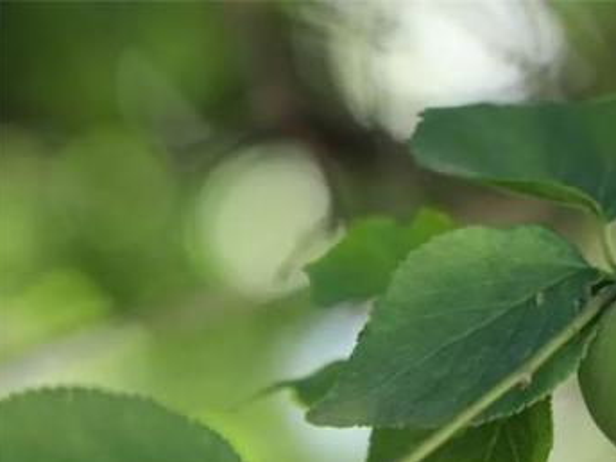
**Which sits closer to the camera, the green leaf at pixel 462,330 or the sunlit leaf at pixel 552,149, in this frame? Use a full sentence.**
Measured from the camera, the closer of the green leaf at pixel 462,330 and the sunlit leaf at pixel 552,149 is the green leaf.

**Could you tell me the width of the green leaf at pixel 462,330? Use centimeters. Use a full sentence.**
A gripper closing on the green leaf at pixel 462,330 needs an opening of about 2.8 centimetres.

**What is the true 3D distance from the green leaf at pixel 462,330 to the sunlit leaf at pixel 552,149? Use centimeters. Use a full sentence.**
As the crow flies, the green leaf at pixel 462,330 to the sunlit leaf at pixel 552,149 is 7.1 centimetres.

